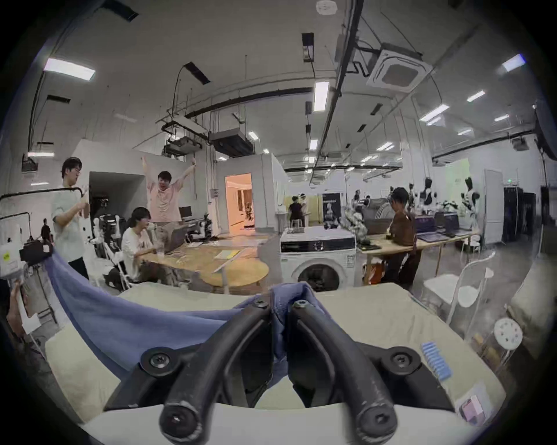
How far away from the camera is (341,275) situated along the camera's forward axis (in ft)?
3.986

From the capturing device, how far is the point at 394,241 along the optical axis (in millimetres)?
1190

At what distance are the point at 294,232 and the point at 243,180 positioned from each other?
17.394 feet

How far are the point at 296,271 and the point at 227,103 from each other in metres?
4.089

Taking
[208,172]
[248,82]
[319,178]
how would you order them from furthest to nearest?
[319,178]
[208,172]
[248,82]

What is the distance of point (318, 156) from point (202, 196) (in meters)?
5.352

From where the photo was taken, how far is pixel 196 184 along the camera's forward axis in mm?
5614

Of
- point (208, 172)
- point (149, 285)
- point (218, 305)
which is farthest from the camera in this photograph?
point (208, 172)

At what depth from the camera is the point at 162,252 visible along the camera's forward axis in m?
1.208

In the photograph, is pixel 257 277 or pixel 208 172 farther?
pixel 208 172

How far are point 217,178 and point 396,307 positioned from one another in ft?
21.690

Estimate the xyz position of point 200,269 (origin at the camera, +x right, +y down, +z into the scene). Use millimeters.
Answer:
(-553, 328, 1052)

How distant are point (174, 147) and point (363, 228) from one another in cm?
601.0

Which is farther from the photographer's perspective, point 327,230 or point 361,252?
point 327,230

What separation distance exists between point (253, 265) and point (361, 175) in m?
7.031

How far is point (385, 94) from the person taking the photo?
12.964 feet

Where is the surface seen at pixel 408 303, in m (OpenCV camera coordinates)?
(0.704, 0.437, 0.645)

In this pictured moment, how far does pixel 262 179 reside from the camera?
6.112 meters

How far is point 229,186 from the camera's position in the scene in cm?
623.3

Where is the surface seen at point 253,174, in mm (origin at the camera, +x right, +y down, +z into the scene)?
(-937, -1849, 6099)

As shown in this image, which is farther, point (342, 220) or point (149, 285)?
point (342, 220)

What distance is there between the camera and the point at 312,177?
737.5 centimetres

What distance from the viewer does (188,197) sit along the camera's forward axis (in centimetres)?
545.5
